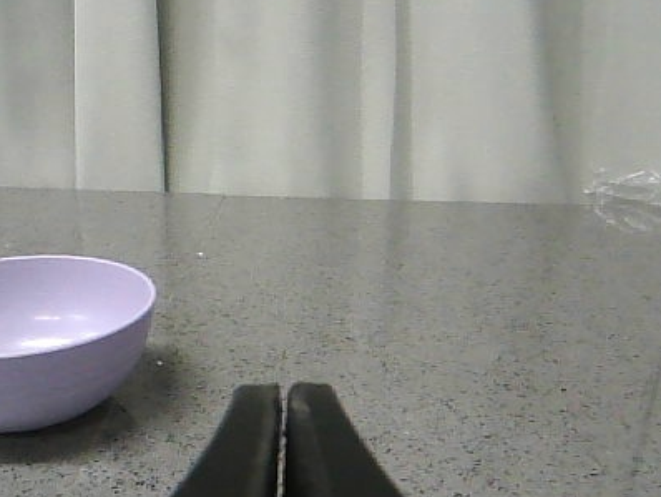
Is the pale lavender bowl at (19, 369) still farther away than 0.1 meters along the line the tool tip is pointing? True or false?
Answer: True
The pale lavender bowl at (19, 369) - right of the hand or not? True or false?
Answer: False
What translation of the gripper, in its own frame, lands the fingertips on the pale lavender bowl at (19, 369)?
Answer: Left: 0.110 meters, down: 0.104 meters and forward: 0.205 meters
